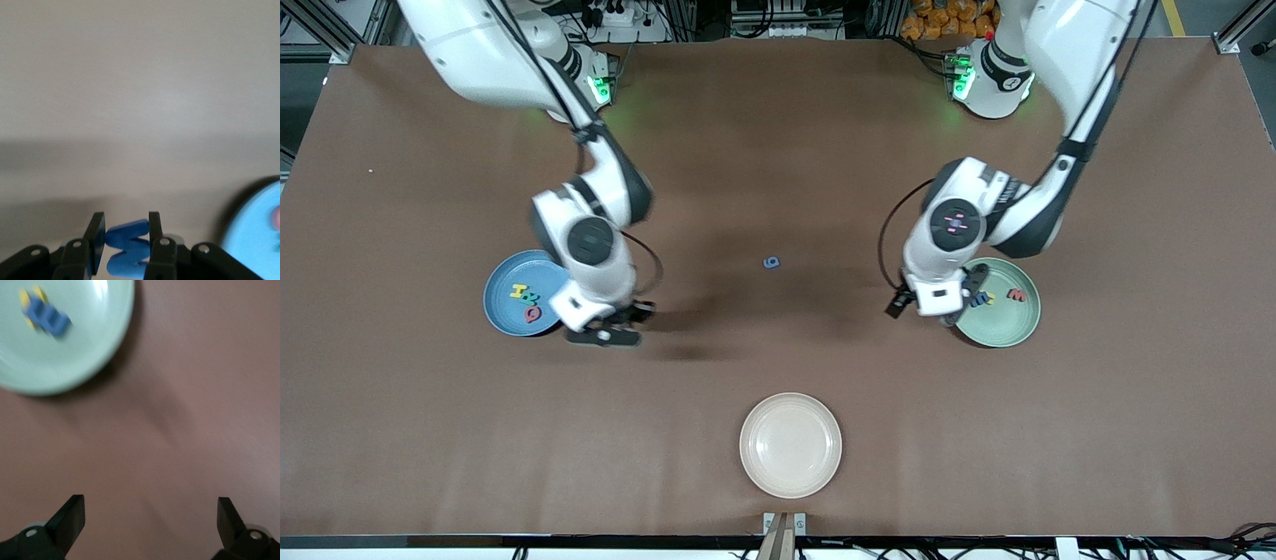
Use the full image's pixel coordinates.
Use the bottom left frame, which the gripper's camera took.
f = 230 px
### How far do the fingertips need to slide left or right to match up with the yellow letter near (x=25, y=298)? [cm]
Left by 13.0 centimetres

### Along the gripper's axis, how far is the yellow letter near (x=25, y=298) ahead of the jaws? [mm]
75 millimetres

